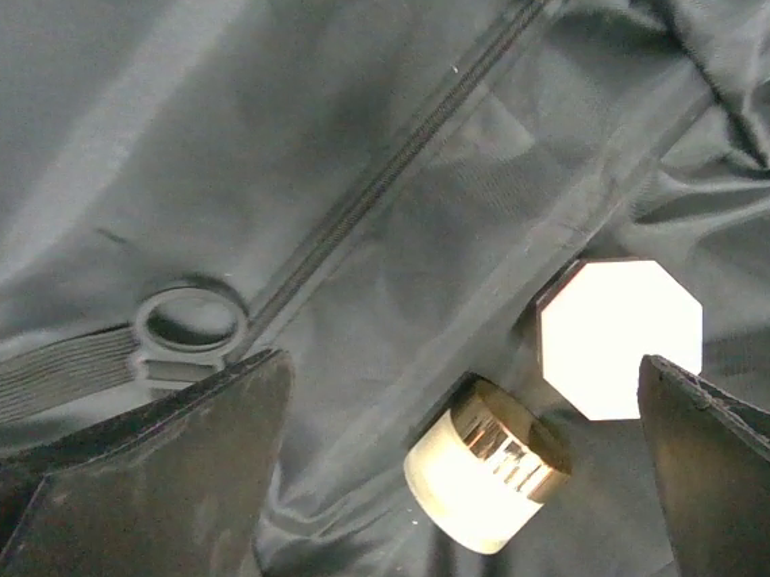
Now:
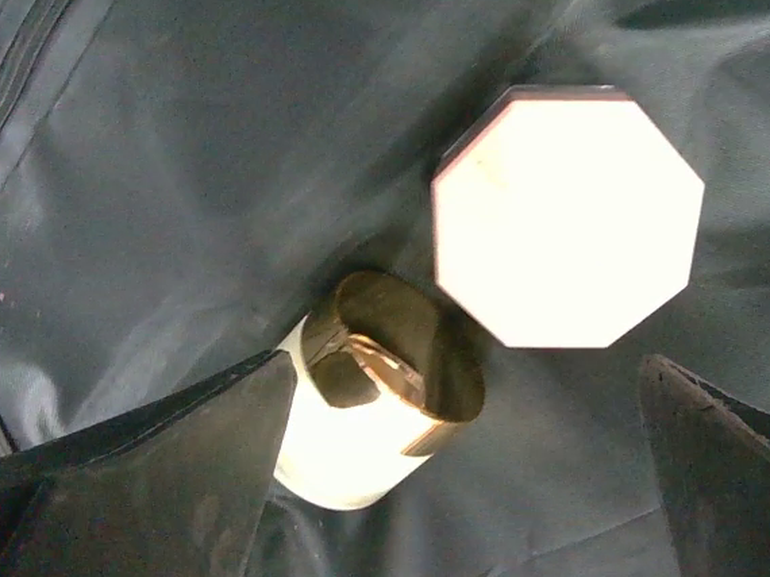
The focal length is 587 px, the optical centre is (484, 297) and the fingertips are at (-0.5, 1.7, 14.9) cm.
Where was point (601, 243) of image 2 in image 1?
[645, 345]
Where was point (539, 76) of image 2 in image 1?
[593, 254]
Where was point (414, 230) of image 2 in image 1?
[515, 358]
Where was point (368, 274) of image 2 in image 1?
[488, 384]
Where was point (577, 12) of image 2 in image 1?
[615, 217]
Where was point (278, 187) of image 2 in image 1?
[444, 323]
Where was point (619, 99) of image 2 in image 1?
[645, 261]
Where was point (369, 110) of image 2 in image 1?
[501, 277]
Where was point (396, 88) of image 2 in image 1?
[517, 263]
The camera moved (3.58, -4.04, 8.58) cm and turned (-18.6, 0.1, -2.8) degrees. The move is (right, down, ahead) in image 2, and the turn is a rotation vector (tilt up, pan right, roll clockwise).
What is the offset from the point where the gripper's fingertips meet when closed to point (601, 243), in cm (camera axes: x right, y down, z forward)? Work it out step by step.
Same point in image 1: (645, 345)
Lens distortion: small
With the camera's turn undone = (645, 345) rotated by (18.6, -0.1, 2.8) degrees = (650, 160)
Disparity in y = 160 - 243 = -83 px
Pixels from centre = 160 - 297 = -137 px
Depth = (focal length × move down - pixels from centre × move ahead) / disparity = (587 × (-4.04) - (-137) × 8.58) / (-83) = (-2371.48 - (-1175.46)) / (-83) = -1196.02 / (-83) = 14.4 cm
Right of the camera = (x - centre x) × depth / focal length = (601 - 484) × 14.4 / 587 = 2.9 cm
Down from the camera = (y - centre y) × depth / focal length = (243 - 297) × 14.4 / 587 = -1.3 cm
Offset = (right, down, depth) - fingertips = (2.9, -1.3, 14.4) - (-0.5, 1.7, 14.9) = (3.4, -3.0, -0.5) cm
If I closed now, would that point be between the fingertips? no
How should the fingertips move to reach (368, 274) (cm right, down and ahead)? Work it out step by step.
Same point in image 1: (488, 384)
Lens distortion: small
With the camera's turn undone = (488, 384) rotated by (18.6, -0.1, 2.8) degrees = (487, 192)
Disparity in x = 487 - 368 = 119 px
Pixels from centre = 487 - 484 = 3 px
Depth = (focal length × move right - pixels from centre × move ahead) / disparity = (587 × 3.58 - 3 × 8.58) / 119 = (2101.46 - 25.74) / 119 = 2075.72 / 119 = 17.4 cm
Right of the camera = (x - centre x) × depth / focal length = (368 - 484) × 17.4 / 587 = -3.4 cm
Down from the camera = (y - centre y) × depth / focal length = (274 - 297) × 17.4 / 587 = -0.7 cm
Offset = (right, down, depth) - fingertips = (-3.4, -0.7, 17.4) - (-0.5, 1.7, 14.9) = (-2.9, -2.4, 2.5) cm
If I closed now, would that point be between the fingertips? no
